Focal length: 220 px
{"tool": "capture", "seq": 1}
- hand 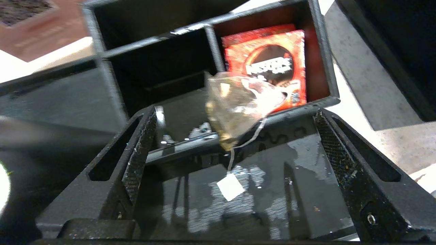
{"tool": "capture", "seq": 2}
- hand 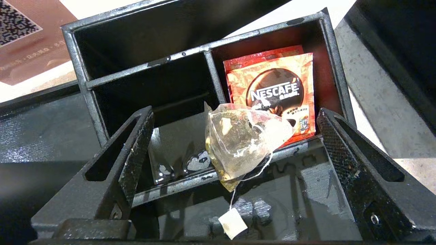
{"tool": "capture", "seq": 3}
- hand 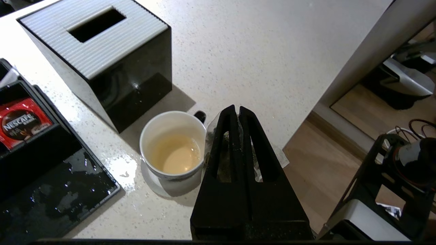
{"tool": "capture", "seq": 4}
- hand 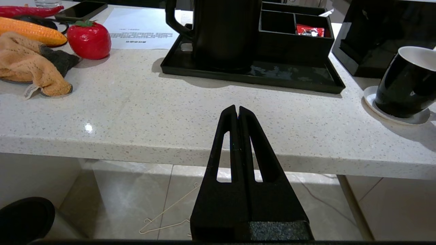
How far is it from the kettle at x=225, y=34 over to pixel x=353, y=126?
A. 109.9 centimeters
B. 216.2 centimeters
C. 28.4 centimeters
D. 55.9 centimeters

C

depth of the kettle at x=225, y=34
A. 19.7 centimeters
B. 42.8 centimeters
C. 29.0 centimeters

B

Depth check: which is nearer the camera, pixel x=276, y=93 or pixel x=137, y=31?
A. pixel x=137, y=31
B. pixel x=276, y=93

B

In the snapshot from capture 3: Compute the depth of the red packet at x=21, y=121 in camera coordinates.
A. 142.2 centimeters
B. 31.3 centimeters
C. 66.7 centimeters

B

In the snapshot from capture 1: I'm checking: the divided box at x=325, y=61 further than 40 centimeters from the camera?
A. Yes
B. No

B

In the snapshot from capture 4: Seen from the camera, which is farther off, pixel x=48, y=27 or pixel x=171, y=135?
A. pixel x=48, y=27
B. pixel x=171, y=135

A

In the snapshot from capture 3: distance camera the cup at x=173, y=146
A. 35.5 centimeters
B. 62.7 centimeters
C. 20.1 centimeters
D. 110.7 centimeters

A

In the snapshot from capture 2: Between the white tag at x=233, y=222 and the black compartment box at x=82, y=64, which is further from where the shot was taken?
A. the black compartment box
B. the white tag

B

